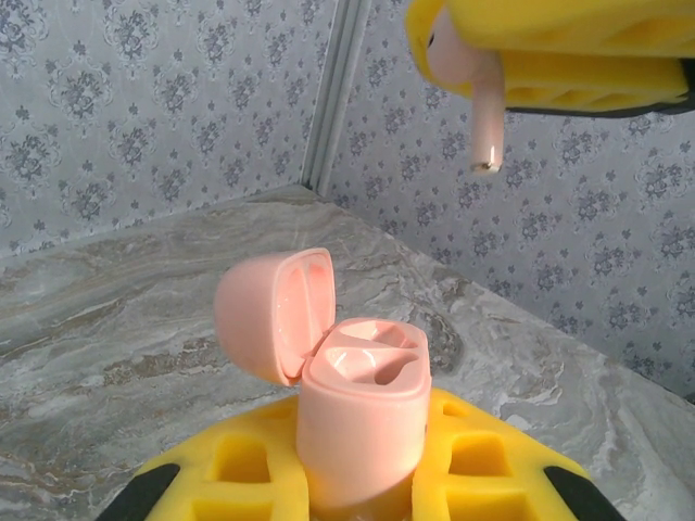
- Please report the distance between the lens and the pink charging case at x=364, y=417. In inches, please.
- Its depth is about 2.2 inches.
- Is pixel x=359, y=193 nearer to the camera than the pink stemmed earbud at x=483, y=119, or the other way round?
- The pink stemmed earbud at x=483, y=119 is nearer the lens.
- Find the depth of pixel x=152, y=309. In inches, please.
- Roughly 17.5 inches.
- Distance between the pink stemmed earbud at x=483, y=119 and the pink charging case at x=364, y=417 please
In inches, please.
- They're about 2.3 inches apart.
- What distance separates pixel x=520, y=130 from the camera (inches)?
- Somewhere near 24.5 inches.
